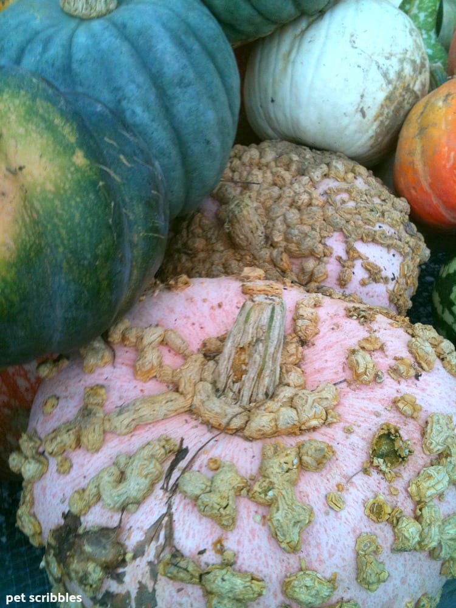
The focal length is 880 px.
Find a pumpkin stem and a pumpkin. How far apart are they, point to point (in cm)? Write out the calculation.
Pumpkin stem: at (253, 351), depth ≈ 59.2 cm
Pumpkin: at (303, 227), depth ≈ 74.7 cm
Difference in the image plane ≈ 10.8 cm
Depth difference = 74.7 - 59.2 = 15.5 cm
Distance = √(difference in the image plane² + depth difference²) = √(10.8² + 15.5²) = 18.9 cm
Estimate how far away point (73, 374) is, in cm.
61.8
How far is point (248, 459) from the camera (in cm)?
55.7
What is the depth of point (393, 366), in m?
0.607
